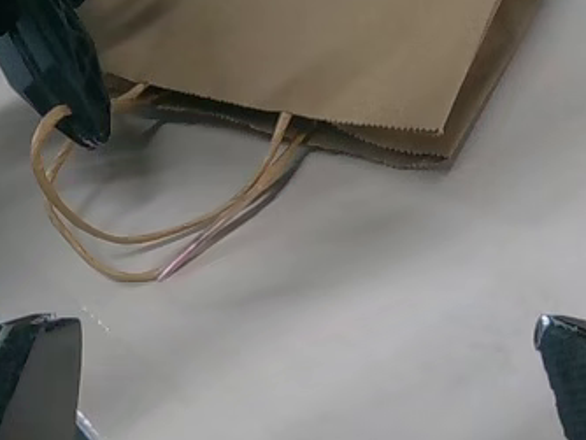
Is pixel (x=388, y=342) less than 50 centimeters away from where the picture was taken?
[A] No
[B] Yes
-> B
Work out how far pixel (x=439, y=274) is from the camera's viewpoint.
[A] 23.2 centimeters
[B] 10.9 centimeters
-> A
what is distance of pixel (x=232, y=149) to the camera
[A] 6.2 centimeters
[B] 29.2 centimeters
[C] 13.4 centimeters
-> B
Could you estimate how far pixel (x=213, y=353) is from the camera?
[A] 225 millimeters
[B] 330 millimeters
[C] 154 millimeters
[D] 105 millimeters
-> A
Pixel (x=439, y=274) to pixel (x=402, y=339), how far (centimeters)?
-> 2.8 centimeters
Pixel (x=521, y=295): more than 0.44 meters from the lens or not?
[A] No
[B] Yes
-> A
